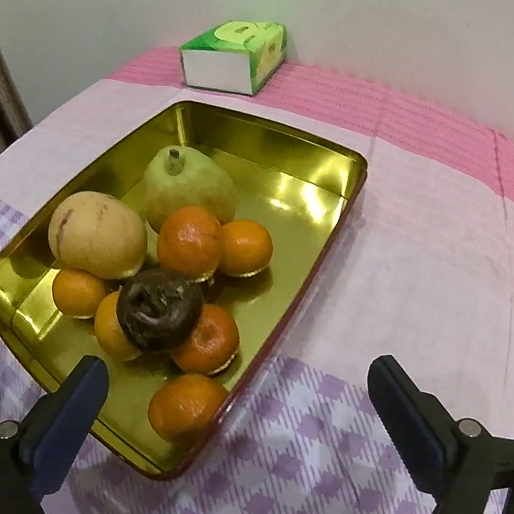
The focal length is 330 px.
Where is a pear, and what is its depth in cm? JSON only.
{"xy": [190, 183], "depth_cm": 18.9}
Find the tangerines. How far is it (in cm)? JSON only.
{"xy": [206, 337], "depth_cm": 16.4}
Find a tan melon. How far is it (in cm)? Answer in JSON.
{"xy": [98, 234], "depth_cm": 17.2}
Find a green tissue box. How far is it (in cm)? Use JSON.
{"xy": [236, 57], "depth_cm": 32.1}
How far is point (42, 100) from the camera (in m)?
0.770
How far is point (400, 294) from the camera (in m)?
0.206
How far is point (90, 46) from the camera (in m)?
0.540
